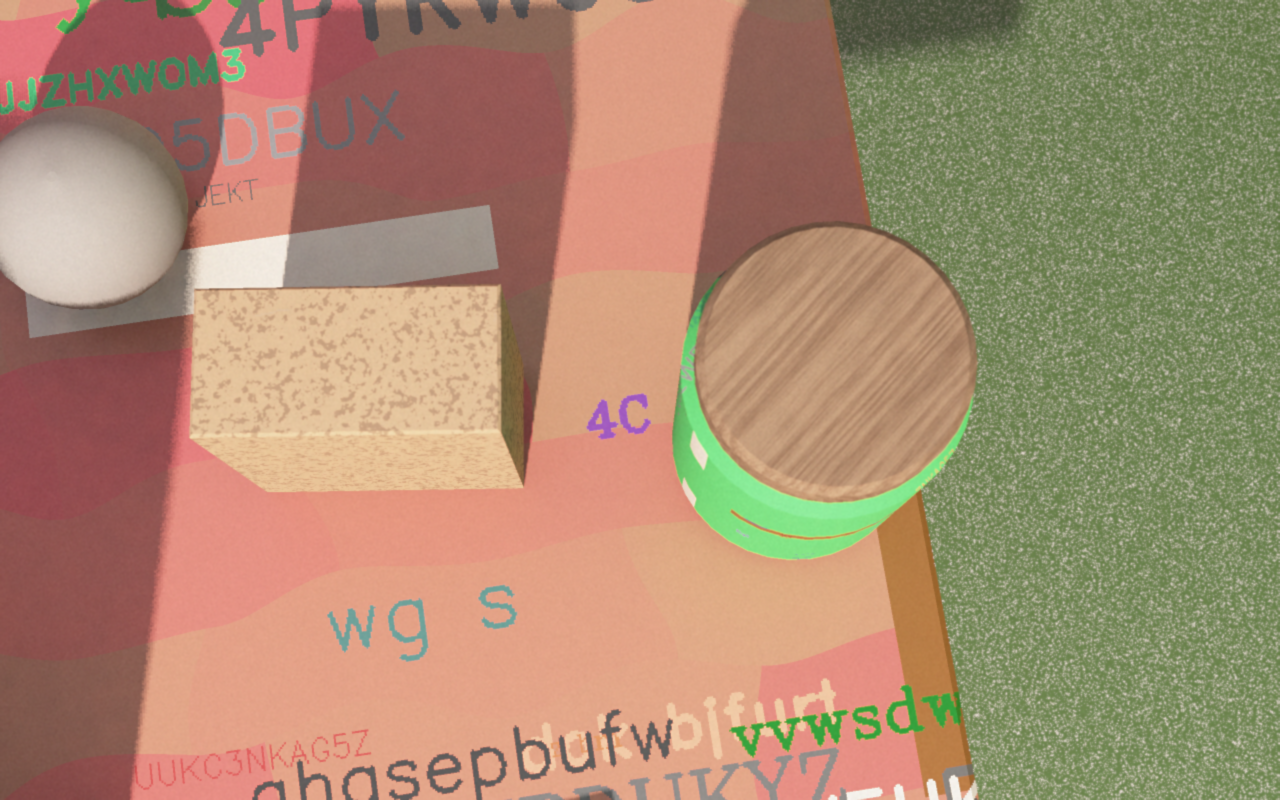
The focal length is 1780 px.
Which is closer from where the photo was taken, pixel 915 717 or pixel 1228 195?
pixel 915 717

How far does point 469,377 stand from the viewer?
1.387 feet

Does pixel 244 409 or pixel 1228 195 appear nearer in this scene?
pixel 244 409

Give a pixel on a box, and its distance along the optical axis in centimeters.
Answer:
(359, 386), 42.2 centimeters

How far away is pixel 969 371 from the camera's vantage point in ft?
1.309

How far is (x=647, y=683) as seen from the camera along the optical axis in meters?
0.502

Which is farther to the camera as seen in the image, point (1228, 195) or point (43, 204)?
point (1228, 195)

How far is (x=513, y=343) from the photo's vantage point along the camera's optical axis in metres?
0.474

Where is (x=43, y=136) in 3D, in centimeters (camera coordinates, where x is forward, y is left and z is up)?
(47.6, 16.0, 7.1)

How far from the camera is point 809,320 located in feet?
1.315

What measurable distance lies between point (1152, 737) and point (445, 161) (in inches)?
35.06

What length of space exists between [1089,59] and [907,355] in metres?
1.021

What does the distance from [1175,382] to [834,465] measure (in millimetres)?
972

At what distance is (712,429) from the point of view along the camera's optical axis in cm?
40.5

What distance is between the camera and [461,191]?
529mm

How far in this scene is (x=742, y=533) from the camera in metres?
0.477

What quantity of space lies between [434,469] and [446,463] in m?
0.011

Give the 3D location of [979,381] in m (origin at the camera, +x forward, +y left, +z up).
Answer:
(1.301, -0.249, 0.014)

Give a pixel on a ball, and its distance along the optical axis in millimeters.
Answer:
[88,208], 472 millimeters
